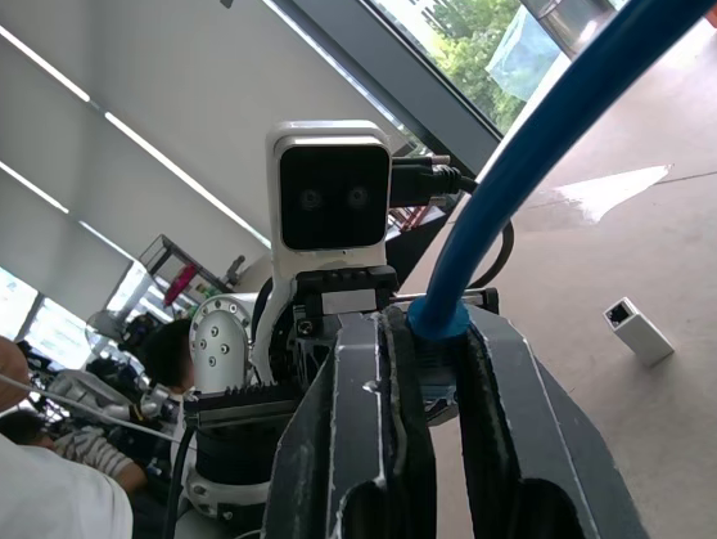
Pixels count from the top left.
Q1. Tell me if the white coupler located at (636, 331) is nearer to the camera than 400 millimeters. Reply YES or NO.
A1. YES

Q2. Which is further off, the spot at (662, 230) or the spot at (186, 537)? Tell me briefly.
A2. The spot at (662, 230), by depth.

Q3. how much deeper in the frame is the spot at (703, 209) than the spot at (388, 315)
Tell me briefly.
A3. Something like 220 millimeters.

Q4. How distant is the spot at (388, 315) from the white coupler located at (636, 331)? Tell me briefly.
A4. Estimated: 227 millimeters.

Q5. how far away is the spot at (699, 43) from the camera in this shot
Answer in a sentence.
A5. It's about 448 millimeters away.

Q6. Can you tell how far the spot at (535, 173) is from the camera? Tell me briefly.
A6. 60 millimeters or so.

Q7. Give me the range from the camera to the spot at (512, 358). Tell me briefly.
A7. Close to 72 millimeters.

